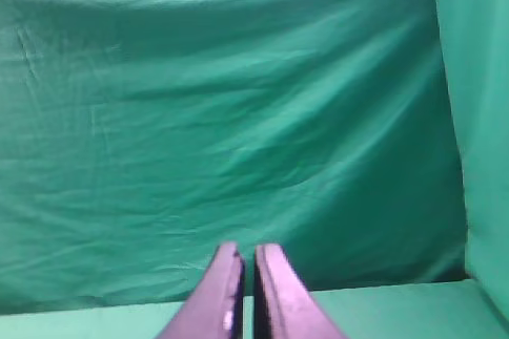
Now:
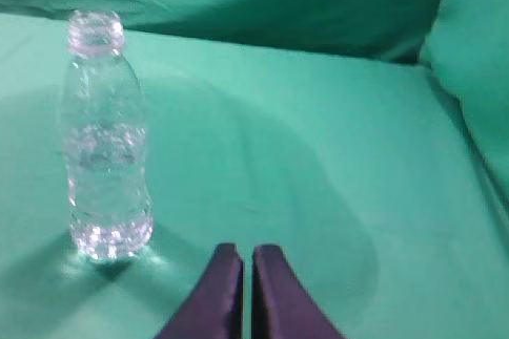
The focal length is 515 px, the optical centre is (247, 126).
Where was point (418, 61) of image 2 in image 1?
[464, 272]
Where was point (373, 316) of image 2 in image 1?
out of view
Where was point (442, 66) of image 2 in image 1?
[490, 286]
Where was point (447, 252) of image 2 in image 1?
out of view
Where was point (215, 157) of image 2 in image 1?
out of view
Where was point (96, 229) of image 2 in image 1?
out of view
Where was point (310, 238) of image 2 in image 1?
out of view
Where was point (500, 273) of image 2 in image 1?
out of view
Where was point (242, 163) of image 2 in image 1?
out of view
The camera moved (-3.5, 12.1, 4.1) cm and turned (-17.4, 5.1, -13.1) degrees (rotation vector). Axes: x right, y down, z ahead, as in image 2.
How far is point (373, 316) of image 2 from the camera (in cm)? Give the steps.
Match in image 1: out of view, so can't triangulate
Estimated depth ≈ 35.1 cm
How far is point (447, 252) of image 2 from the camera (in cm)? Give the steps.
Match in image 1: out of view, so can't triangulate
Estimated depth ≈ 40.8 cm
